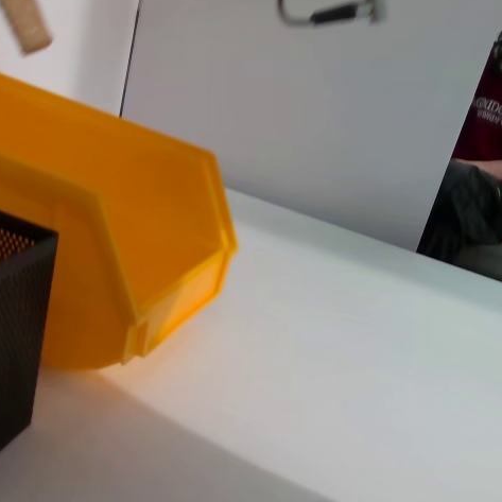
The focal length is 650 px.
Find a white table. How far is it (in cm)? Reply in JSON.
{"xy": [409, 384], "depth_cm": 48.5}
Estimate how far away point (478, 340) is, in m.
0.591
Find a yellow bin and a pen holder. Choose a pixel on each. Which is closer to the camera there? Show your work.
Yellow bin: at (111, 236), depth ≈ 33.4 cm
Pen holder: at (11, 333), depth ≈ 28.8 cm
Depths: 28.8 < 33.4
Answer: pen holder
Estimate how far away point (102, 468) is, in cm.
32.7
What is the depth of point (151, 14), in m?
0.780
